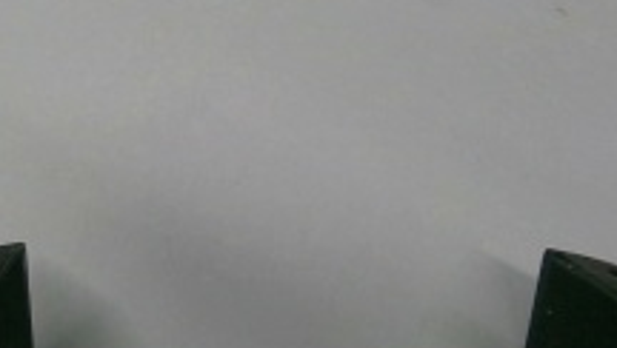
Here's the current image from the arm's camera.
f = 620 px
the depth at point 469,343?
4.3 inches
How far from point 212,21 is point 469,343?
3.4 inches
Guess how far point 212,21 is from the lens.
5.6 inches
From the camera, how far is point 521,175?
5.1 inches
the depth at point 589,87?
5.7 inches
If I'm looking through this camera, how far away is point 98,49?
5.3 inches
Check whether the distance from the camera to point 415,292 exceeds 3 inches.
Yes
